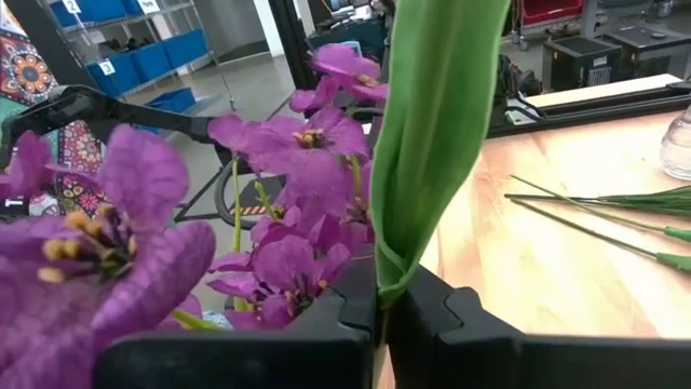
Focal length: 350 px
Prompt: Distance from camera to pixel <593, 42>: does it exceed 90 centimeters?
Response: Yes.

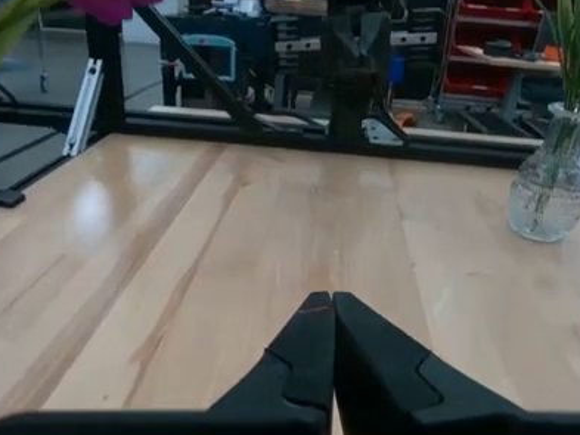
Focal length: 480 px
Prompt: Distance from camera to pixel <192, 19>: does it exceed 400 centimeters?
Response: No.

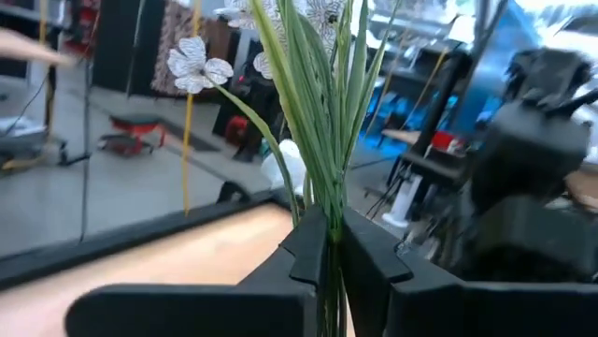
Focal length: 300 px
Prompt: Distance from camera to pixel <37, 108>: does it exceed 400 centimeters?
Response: No.

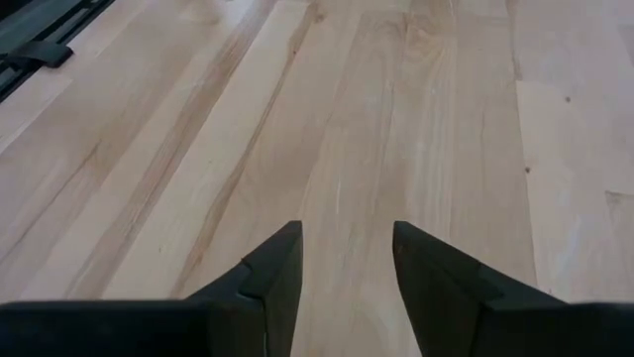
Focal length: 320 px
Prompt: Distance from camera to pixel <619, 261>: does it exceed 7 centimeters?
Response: Yes.

